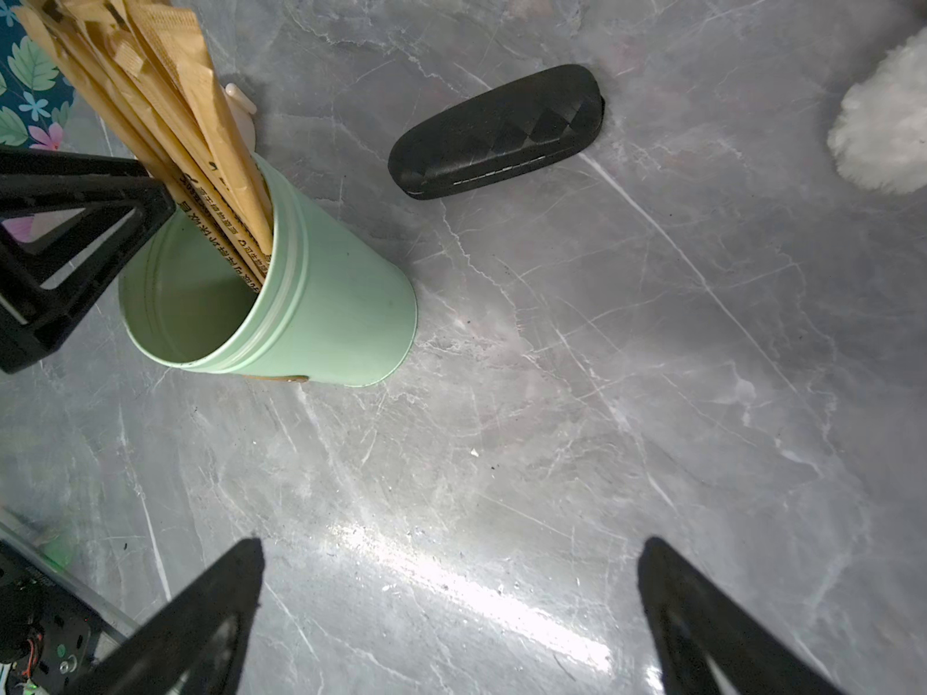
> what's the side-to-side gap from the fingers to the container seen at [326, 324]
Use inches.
Left: 2.5 in.
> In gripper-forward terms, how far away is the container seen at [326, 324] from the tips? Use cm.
Roughly 13.3 cm.
